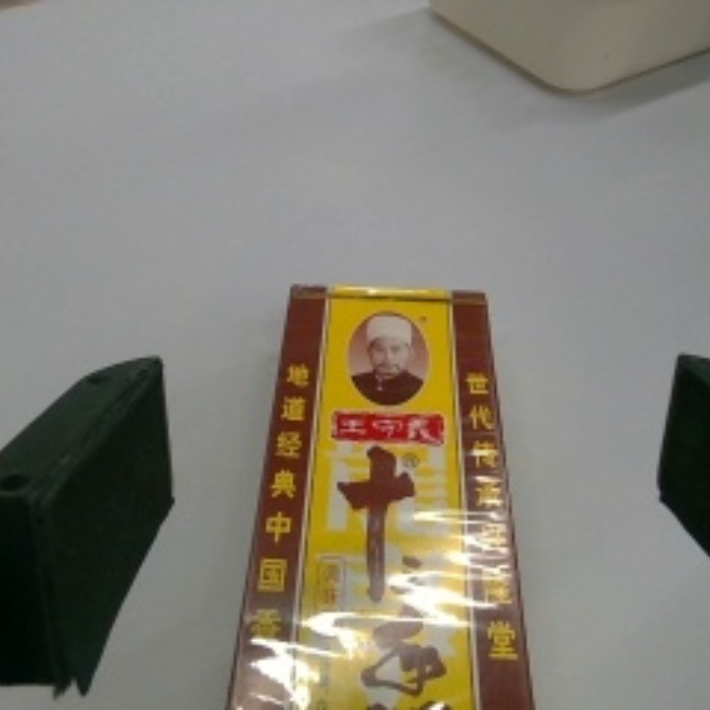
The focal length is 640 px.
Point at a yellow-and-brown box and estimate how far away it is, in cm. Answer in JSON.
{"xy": [383, 625], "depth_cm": 13.0}
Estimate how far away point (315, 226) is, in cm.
24.7
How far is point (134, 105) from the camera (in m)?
0.303
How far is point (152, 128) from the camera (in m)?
0.290
